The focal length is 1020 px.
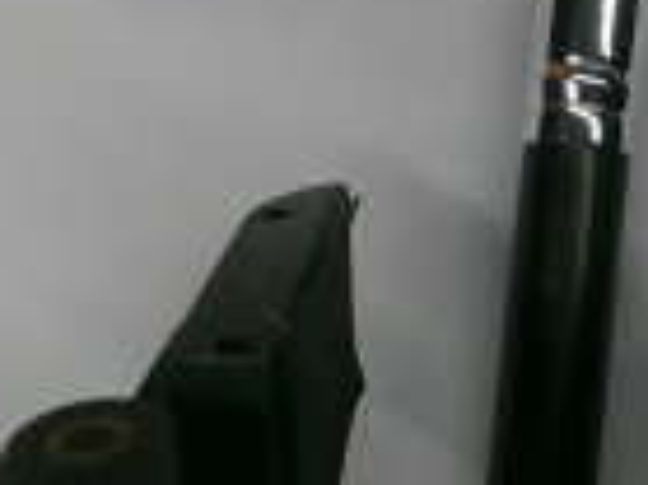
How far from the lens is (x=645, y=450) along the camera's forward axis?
0.373 feet

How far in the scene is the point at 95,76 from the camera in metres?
0.13

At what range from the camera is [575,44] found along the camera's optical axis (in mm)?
95

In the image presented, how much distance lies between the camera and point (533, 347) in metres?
0.09

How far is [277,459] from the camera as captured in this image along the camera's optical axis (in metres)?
0.07

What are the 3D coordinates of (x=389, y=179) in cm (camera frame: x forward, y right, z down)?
(12.2, 0.8, -0.8)

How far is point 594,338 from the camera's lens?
94 millimetres

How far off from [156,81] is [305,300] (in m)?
0.06

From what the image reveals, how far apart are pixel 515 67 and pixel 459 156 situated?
13 millimetres

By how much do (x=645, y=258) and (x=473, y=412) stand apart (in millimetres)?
27

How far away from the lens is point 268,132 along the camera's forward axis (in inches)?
4.93

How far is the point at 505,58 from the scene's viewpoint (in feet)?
0.40

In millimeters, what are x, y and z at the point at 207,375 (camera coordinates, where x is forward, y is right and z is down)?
(65, -7, 8)

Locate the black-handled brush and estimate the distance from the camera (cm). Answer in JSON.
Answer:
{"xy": [575, 300], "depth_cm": 9.3}
